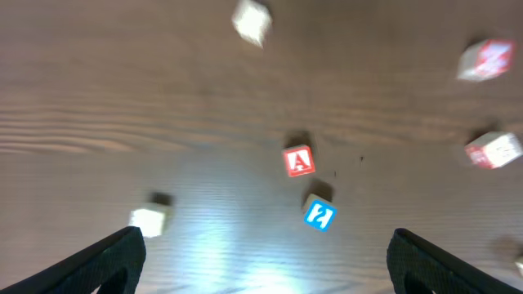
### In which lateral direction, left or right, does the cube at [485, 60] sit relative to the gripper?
Right

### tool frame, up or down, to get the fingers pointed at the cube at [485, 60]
Up

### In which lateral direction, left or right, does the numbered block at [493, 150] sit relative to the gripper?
Right

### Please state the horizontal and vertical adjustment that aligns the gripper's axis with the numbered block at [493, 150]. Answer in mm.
Right by 258 millimeters and down by 61 millimeters

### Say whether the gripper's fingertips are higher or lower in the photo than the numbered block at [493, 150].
Lower

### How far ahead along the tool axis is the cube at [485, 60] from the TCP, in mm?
About 230 millimeters

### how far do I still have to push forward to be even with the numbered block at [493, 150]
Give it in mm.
About 194 millimeters

